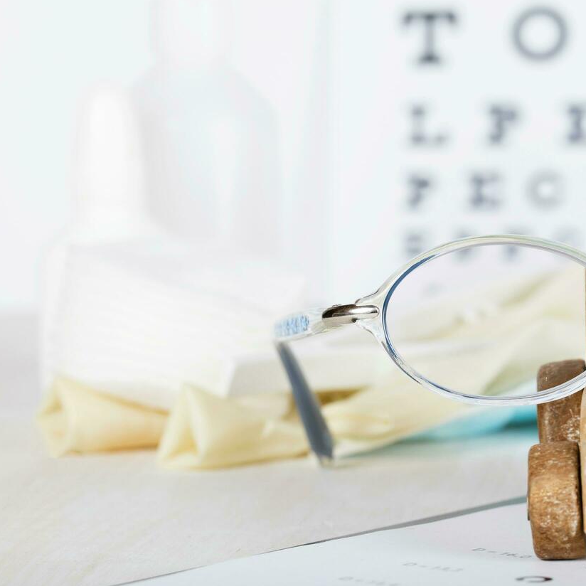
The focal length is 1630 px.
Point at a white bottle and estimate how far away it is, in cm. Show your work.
Location: (95, 203)
Edges: (43, 385), (126, 90)
Span in the image = sqrt((126 - 43)^2 + (385 - 90)^2) = 306 px
Real span: about 7.3 cm
Depth = focal length * real span / span in the image = 1630 * 7.3 / 306 = 38.9 cm
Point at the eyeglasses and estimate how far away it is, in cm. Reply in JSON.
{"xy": [547, 321], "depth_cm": 34.4}
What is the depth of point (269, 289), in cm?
35.9
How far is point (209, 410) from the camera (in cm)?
31.2
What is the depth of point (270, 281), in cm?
36.0
